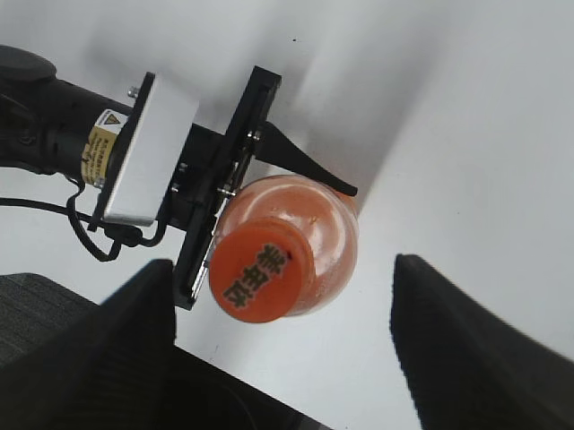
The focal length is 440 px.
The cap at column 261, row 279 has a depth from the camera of 12.5 centimetres.
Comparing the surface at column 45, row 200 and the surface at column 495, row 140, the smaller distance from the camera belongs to the surface at column 495, row 140.
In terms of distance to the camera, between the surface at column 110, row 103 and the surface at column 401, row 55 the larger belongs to the surface at column 401, row 55.
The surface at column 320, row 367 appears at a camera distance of 36.9 centimetres.
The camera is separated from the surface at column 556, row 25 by 32.3 centimetres.
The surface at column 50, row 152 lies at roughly 26.1 centimetres from the camera.
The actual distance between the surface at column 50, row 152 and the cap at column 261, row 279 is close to 19.6 centimetres.
